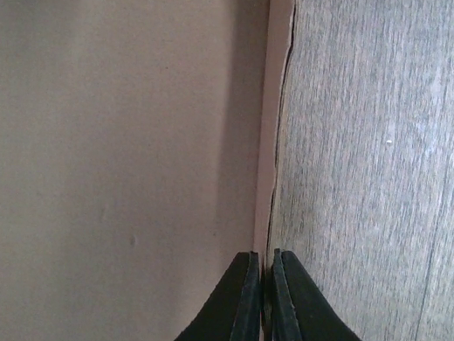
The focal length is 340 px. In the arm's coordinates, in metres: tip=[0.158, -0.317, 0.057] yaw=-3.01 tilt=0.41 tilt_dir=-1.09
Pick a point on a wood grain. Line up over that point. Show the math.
Wood grain: at (406, 205)
Spot straight below the gripper: (282, 223)
Gap right in the image ≈ 0.050 m
Gap up in the image ≈ 0.009 m
Image right, in the arm's axes = (cos(yaw), sin(yaw)) = (cos(-3.01), sin(-3.01)) = (-0.991, -0.131)
Image up, in the arm's axes = (-sin(yaw), cos(yaw)) = (0.131, -0.991)
Move = gap right · image right + gap up · image up = 0.050 · (-0.991, -0.131) + 0.009 · (0.131, -0.991) = (-0.048, -0.015) m
New position = tip + move = (0.158, -0.317) + (-0.048, -0.015) = (0.110, -0.332) m
Distance to move = √((-0.048)² + (-0.015)²) = 0.050 m
Lined up before moving (within 0.02 m)? 0.050 ≥ 0.02, so no
